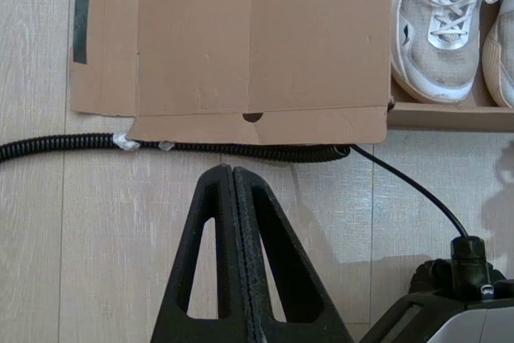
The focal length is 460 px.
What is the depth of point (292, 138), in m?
0.534
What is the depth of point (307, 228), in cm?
61.9
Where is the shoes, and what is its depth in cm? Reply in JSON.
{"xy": [452, 53], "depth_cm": 56.6}
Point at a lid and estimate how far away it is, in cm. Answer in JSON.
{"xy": [261, 32], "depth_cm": 56.1}
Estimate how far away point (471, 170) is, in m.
0.623
